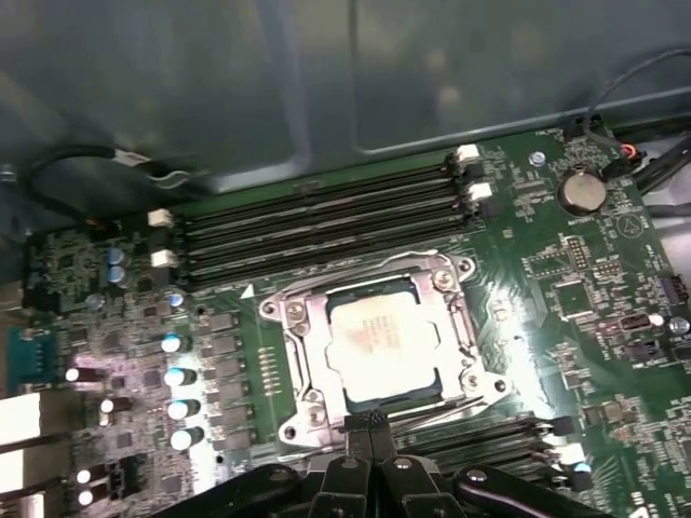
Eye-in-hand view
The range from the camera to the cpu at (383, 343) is 187 millimetres.
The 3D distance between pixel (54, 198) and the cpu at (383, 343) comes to 155 millimetres.
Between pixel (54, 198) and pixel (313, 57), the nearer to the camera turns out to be pixel (313, 57).
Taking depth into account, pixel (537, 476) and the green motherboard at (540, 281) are 85 millimetres apart.
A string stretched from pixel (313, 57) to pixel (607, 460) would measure 199 millimetres.
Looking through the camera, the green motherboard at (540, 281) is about 200 millimetres away.
